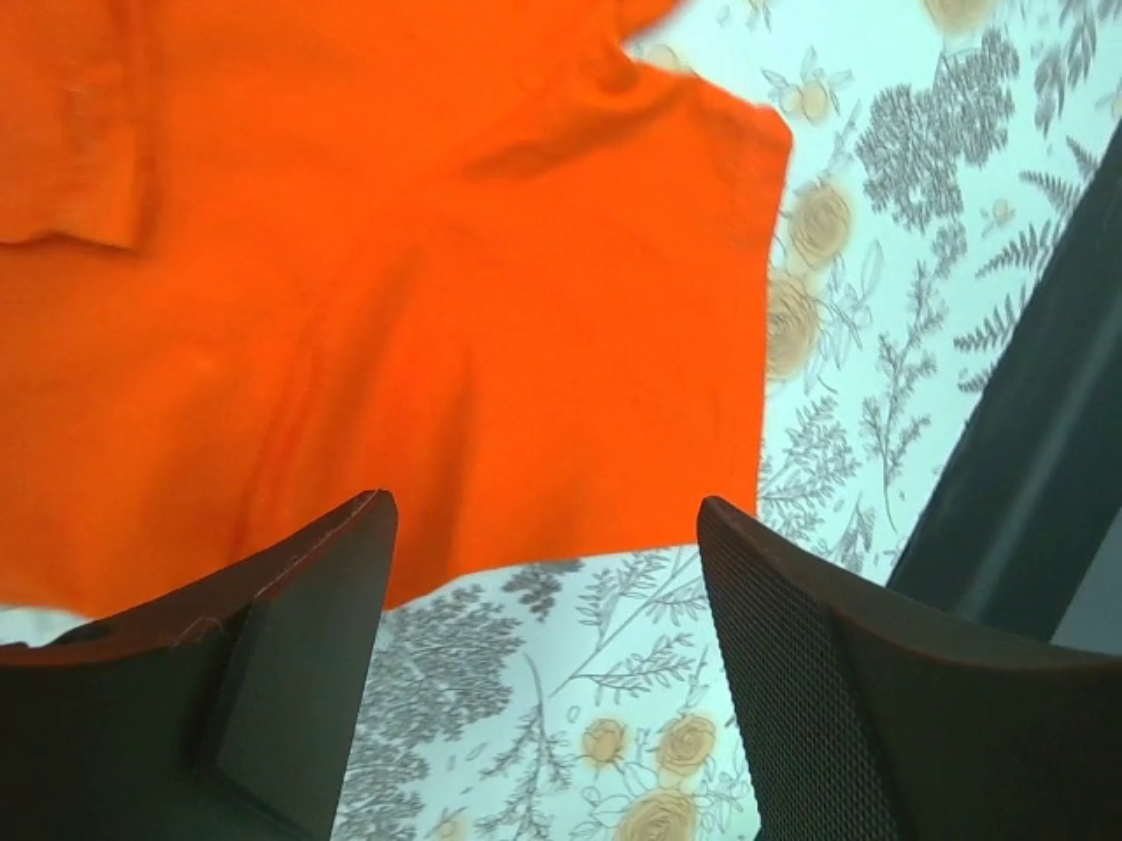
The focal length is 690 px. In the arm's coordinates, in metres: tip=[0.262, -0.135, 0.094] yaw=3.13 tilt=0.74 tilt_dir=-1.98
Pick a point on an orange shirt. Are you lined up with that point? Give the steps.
Orange shirt: at (426, 249)
Going straight down, the gripper lands at: (462, 434)
Error right in the image ≈ -0.011 m
Error up in the image ≈ 0.058 m
Image right, in the arm's axes = (cos(yaw), sin(yaw)) = (cos(3.13), sin(3.13)) = (-1.000, 0.012)
Image up, in the arm's axes = (-sin(yaw), cos(yaw)) = (-0.012, -1.000)
Move = error right × image right + error up × image up = -0.011 × (-1.000, 0.012) + 0.058 × (-0.012, -1.000) = (0.010, -0.058) m
Goal = tip + move = (0.262, -0.135) + (0.010, -0.058) = (0.272, -0.193) m
Distance to move = √(0.010² + (-0.058)²) = 0.059 m
Lined up (within 0.02 m)? 0.059 ≥ 0.02, so no
